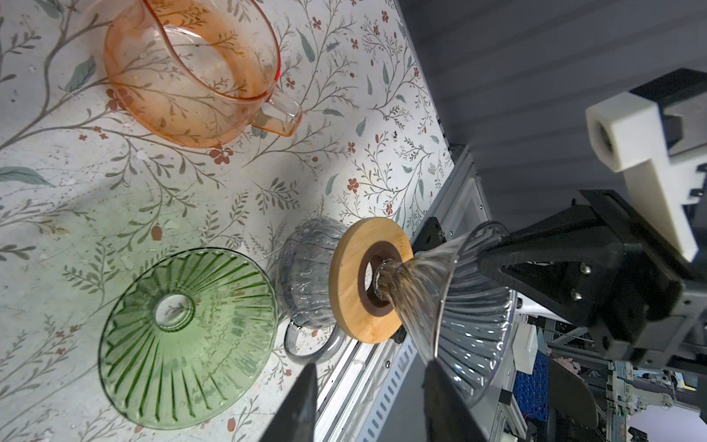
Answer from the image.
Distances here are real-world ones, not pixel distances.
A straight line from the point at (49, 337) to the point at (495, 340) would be 29.5 cm long.
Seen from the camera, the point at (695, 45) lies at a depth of 35.2 cm.
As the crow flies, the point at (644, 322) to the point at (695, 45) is 44.1 cm.
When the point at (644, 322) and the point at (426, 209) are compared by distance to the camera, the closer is the point at (644, 322).
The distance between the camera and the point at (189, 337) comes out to 23.3 cm.
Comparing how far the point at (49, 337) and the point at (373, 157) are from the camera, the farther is the point at (373, 157).
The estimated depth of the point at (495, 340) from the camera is 21.4 cm.
